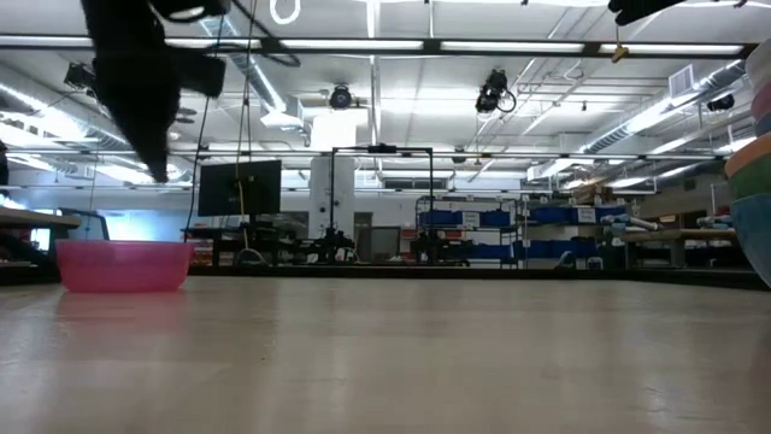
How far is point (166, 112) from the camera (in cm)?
37.7
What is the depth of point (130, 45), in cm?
36.2
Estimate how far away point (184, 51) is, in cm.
38.9
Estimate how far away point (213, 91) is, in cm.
43.5
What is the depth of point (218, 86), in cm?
40.8
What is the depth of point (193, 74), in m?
0.393
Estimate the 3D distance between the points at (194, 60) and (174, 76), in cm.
8.2
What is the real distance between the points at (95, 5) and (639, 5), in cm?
52.4
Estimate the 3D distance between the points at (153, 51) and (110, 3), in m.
0.093
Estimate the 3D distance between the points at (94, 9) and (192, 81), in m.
0.095
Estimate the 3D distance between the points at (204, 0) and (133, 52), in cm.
10.2
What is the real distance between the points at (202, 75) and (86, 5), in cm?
10.9
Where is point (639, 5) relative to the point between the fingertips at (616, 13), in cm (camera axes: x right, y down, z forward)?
2.4, -0.9, 0.0
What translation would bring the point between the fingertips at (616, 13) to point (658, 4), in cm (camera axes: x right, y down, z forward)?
3.7, -0.5, -0.9
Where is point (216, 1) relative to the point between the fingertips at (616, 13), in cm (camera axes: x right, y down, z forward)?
-40.0, 0.1, -2.4
